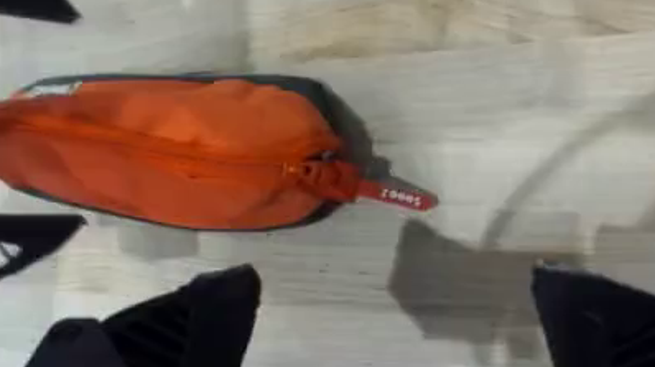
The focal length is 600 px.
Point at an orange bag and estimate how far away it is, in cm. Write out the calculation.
Position in the image: (190, 152)
Edge pixels: (173, 78), (173, 224)
Apparent size = 224 - 78 = 146 px
True size ≈ 6.9 cm
Depth = focal length * true size / apparent size = 600 * 6.9 / 146 = 28.4 cm
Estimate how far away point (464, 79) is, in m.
0.30
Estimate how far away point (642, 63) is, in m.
0.27
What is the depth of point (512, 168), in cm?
29.5
